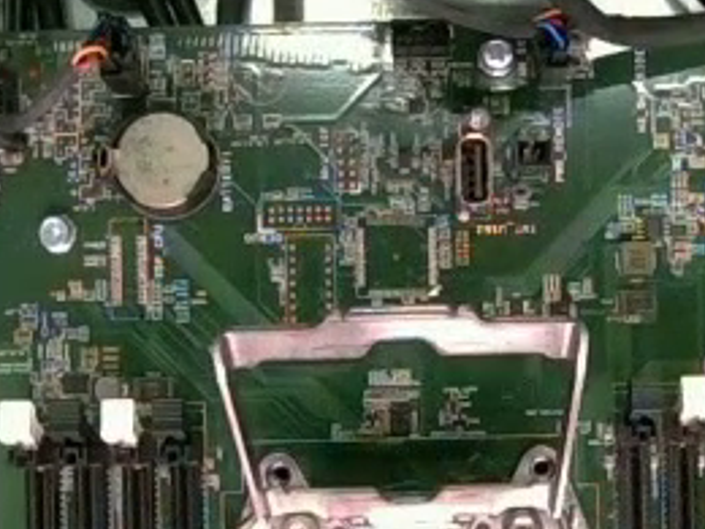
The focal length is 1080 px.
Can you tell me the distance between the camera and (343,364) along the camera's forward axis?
228 millimetres

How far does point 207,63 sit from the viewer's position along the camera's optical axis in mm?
240

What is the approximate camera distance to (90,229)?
23.6cm

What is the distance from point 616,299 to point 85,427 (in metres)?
0.113

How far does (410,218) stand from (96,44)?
0.233 feet

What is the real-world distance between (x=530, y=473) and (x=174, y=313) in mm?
83

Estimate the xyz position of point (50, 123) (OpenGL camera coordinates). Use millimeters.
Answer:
(-64, 29, -240)

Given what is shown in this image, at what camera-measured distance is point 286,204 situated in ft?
0.768

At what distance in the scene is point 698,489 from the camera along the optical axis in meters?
0.215

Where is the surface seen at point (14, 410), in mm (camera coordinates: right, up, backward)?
(-66, -29, -214)

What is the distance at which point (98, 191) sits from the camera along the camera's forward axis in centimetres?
23.7

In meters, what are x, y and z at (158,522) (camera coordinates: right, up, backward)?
(-0.041, -0.054, -0.224)

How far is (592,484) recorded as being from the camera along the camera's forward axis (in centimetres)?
22.0

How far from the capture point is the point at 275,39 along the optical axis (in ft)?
0.785

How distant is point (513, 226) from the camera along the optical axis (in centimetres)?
23.0
